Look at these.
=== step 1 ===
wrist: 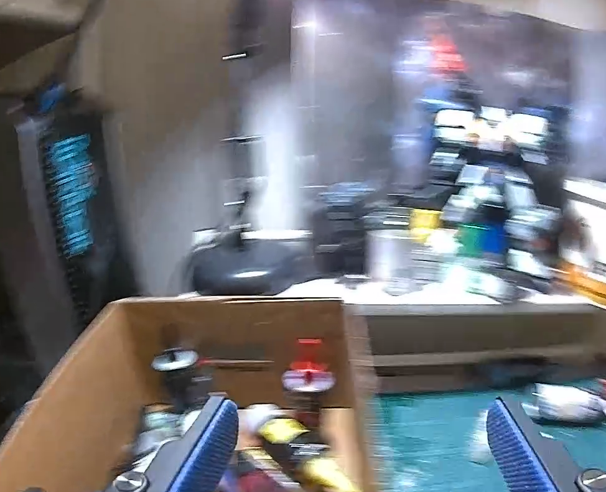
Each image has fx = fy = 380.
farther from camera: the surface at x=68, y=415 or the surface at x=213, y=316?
surface at x=213, y=316
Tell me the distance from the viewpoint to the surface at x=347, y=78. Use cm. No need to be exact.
44
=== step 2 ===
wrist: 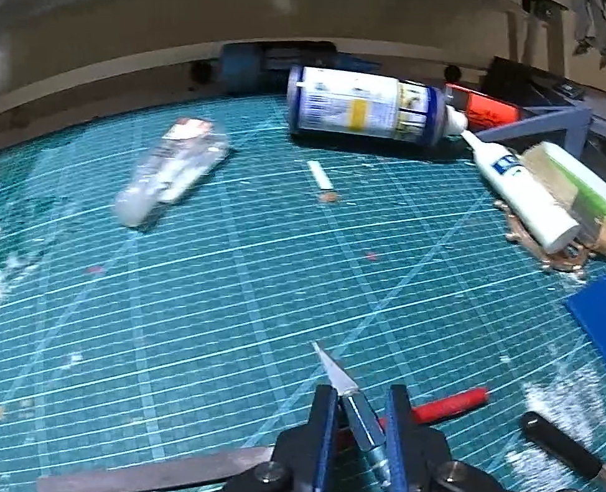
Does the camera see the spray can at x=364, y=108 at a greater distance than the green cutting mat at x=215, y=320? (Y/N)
Y
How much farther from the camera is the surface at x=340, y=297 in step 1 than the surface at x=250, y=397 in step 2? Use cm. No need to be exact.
26
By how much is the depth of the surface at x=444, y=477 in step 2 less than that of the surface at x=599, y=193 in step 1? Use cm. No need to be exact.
27
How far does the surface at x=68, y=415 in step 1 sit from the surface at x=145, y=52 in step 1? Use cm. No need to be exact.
49
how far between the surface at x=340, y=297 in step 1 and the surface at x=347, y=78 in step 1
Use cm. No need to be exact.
26
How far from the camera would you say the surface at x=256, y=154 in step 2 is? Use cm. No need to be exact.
23
